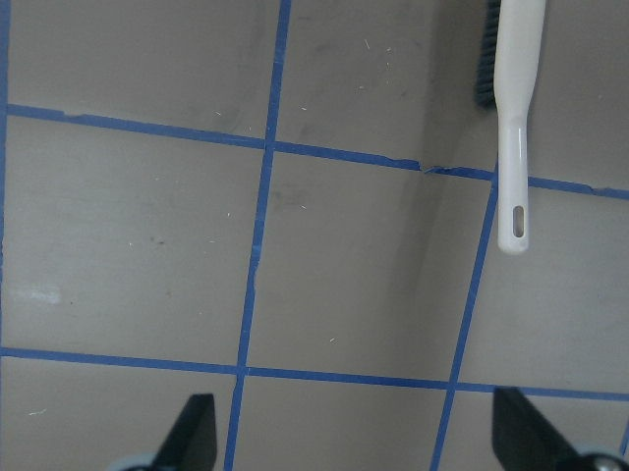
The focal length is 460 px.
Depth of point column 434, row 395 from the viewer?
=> 51.6 centimetres.
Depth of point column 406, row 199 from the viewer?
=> 46.6 centimetres.
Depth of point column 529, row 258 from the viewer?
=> 49.4 centimetres.
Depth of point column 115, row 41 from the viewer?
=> 40.8 centimetres.
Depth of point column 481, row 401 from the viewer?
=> 52.4 centimetres.
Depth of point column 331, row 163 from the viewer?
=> 45.0 centimetres.
